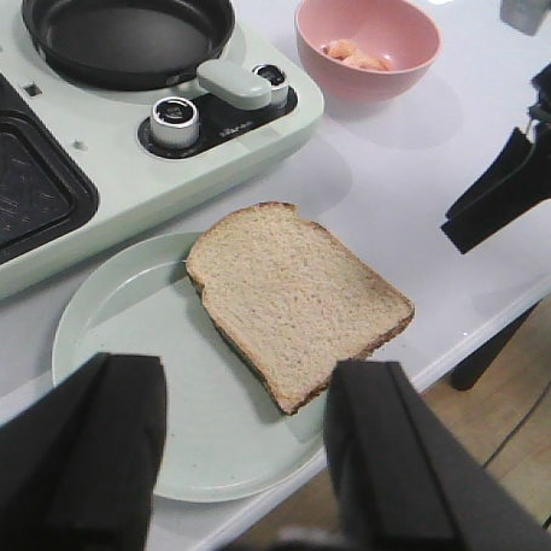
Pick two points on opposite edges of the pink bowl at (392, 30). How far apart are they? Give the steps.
True size ≈ 12.8 cm
Edges: (298, 50), (438, 50)
Apparent size = 438 − 298 = 140 px
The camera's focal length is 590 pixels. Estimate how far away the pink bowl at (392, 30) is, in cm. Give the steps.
Depth = focal length × true size ÷ apparent size = 590 × 12.8 ÷ 140 = 53.9 cm
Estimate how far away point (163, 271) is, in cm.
41.7
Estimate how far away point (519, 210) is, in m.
0.318
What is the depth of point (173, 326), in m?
0.395
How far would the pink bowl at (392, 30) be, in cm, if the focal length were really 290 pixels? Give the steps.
Depth = focal length × true size ÷ apparent size = 290 × 12.8 ÷ 140 = 26.5 cm
